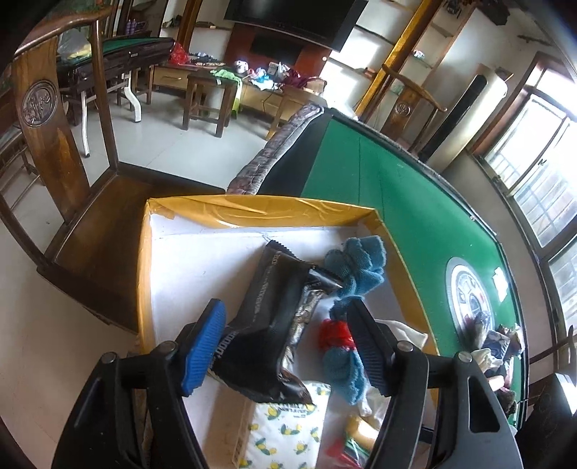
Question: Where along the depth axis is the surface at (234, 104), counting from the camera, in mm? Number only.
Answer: 1614

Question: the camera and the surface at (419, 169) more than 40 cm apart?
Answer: yes

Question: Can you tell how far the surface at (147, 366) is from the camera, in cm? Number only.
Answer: 6.2

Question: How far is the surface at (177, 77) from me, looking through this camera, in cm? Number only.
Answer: 158.8

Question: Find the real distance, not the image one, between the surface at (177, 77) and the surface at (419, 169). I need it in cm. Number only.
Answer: 235.6

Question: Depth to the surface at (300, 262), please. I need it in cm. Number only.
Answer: 16.2

